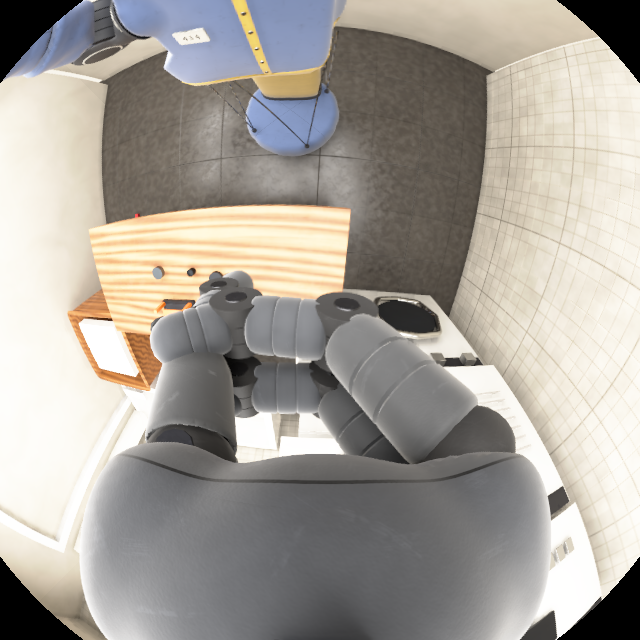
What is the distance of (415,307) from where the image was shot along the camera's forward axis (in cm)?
148.4

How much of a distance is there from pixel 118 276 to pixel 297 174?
1205 mm

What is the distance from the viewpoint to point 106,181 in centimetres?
119.7

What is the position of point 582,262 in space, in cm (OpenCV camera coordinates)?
(118.4, -25.9, 58.5)

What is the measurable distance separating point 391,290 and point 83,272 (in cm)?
251.1

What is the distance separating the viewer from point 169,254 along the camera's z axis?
2.732ft

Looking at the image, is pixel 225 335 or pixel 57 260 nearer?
pixel 225 335

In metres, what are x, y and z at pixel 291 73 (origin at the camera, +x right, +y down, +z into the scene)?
(-0.068, -0.586, 0.350)

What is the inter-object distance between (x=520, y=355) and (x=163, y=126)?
2779 millimetres

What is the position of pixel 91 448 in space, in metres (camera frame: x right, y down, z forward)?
(-1.969, 1.107, 1.169)

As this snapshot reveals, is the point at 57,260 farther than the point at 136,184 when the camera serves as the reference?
No

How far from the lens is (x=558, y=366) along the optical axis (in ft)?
2.406

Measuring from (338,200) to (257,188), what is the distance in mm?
543

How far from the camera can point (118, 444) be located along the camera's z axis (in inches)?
59.12

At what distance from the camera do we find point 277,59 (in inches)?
11.08

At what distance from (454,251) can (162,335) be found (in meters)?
1.946

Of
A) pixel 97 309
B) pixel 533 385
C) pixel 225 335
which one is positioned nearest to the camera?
pixel 225 335

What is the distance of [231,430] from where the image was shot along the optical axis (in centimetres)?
6.2

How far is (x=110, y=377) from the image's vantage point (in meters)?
1.370

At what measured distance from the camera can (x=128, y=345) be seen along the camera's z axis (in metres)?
1.167

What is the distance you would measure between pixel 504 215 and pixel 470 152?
0.542 m

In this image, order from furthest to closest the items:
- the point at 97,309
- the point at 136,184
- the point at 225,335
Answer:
the point at 136,184, the point at 97,309, the point at 225,335

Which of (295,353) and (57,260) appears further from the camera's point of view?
(57,260)
